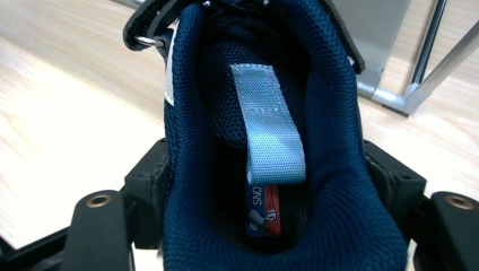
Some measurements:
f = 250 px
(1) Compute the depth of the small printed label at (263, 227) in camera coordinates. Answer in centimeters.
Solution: 8.1
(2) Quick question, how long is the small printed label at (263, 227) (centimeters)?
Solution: 1.7
